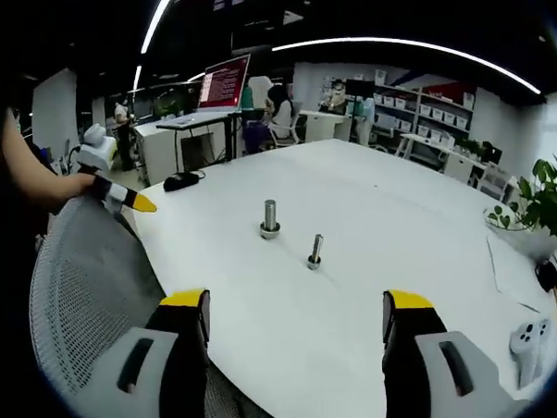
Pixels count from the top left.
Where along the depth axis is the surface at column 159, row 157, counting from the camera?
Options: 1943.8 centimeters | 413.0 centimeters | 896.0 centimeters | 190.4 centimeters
190.4 centimeters
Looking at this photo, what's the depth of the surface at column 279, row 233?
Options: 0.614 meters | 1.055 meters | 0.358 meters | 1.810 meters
0.358 meters
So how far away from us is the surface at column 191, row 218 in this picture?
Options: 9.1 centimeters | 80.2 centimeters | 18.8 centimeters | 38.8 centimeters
38.8 centimeters
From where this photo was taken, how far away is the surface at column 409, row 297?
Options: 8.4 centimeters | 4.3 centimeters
8.4 centimeters
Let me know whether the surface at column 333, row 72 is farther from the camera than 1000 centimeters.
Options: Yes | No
No
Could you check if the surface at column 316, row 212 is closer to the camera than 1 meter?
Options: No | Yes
Yes
